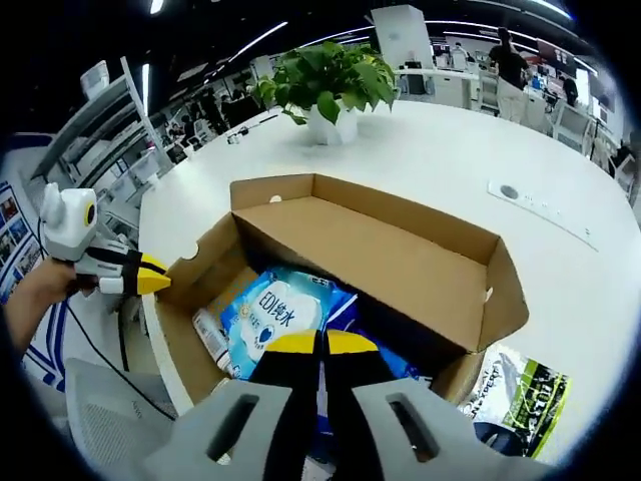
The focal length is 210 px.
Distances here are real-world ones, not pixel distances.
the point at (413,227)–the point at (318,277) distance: 150 mm
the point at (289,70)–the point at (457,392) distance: 539 mm
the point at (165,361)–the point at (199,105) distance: 6624 mm
